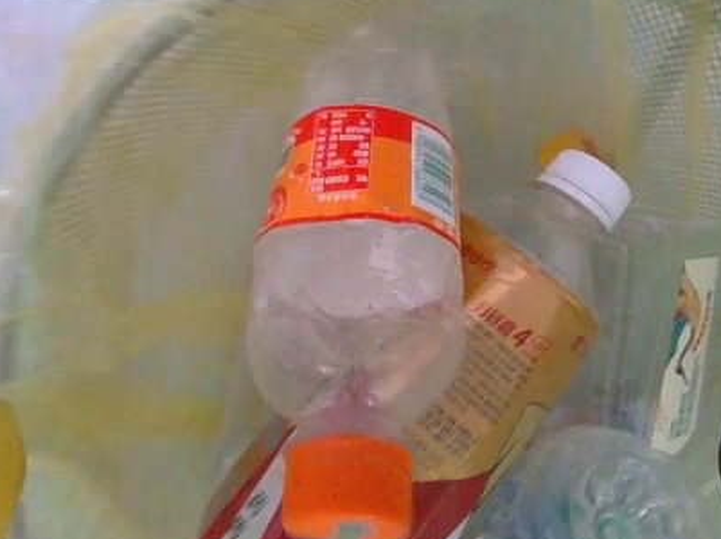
Prompt: Reading the picture like a line of English text, which of the white-capped bottle @ column 569, row 225 or the orange-label bottle @ column 355, row 272 would you reach last?
A: the white-capped bottle
B: the orange-label bottle
Response: A

Prompt: When the white-capped bottle @ column 569, row 225 is pulled away from the orange-label bottle @ column 355, row 272, which side of the white-capped bottle @ column 569, row 225 goes first, right or left?
A: right
B: left
Response: A

